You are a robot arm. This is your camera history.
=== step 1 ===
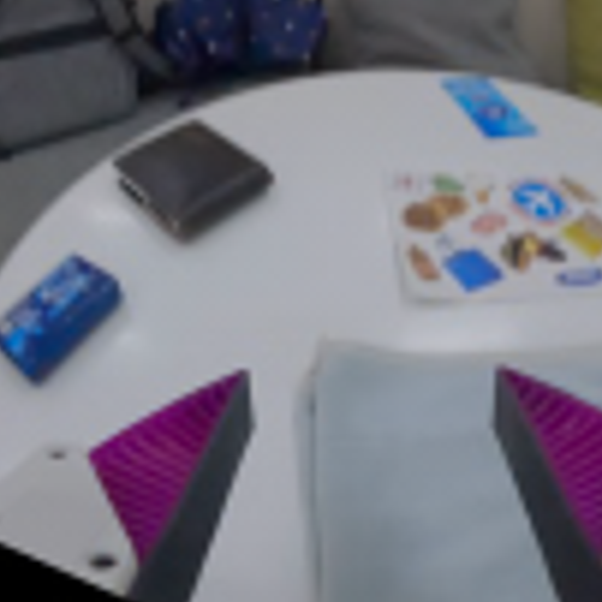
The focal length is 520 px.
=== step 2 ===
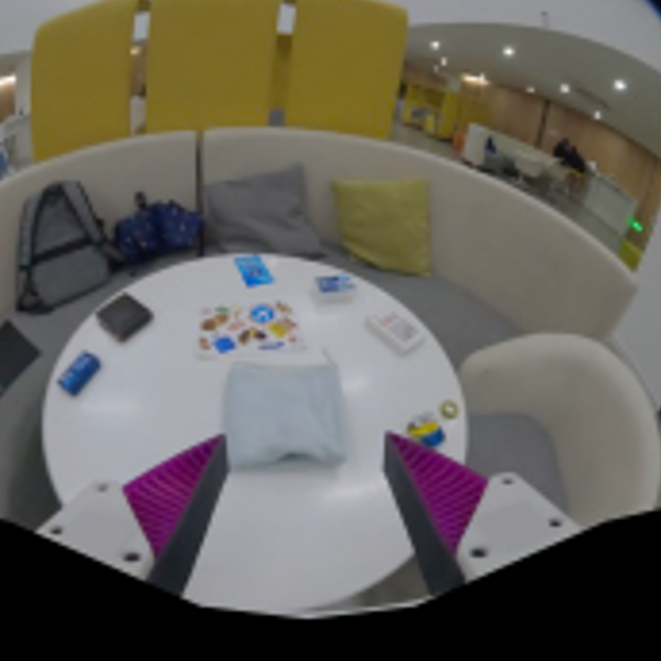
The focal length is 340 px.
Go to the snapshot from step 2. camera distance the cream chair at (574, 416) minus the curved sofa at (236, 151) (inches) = -19.3
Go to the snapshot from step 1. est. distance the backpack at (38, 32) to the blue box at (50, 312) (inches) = 30.5
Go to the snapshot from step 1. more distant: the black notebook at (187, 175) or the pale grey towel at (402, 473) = black notebook
